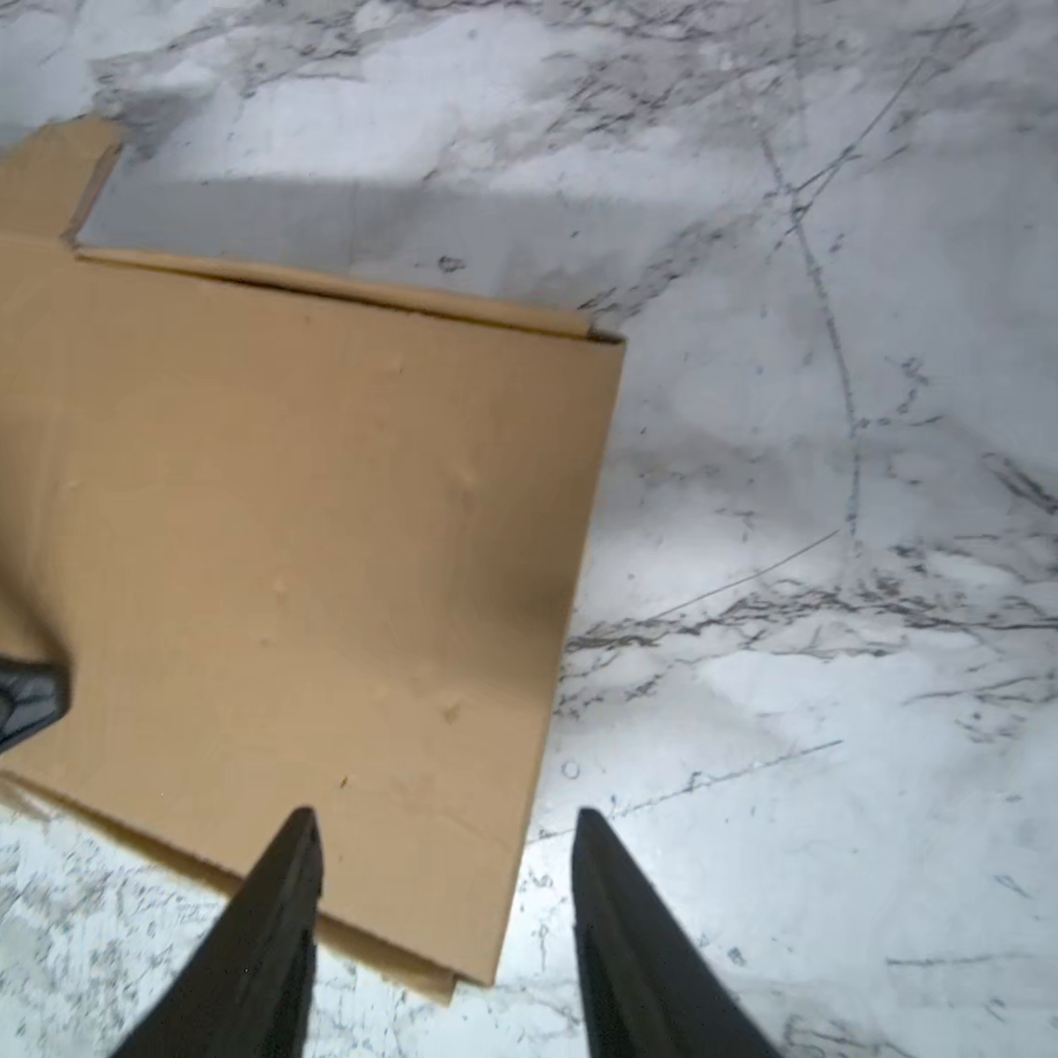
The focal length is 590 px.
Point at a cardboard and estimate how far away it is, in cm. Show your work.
Position in the image: (259, 475)
Endpoints: (129, 835), (352, 280)
Size in pixels = √((352 - 129)² + (835 - 280)²) = 598 px
Physical size ≈ 15.3 cm
Distance = focal length · physical size / size in pixels = 590 · 15.3 / 598 = 15.1 cm
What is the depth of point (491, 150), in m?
0.193
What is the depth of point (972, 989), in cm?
15.8
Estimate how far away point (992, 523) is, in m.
0.157
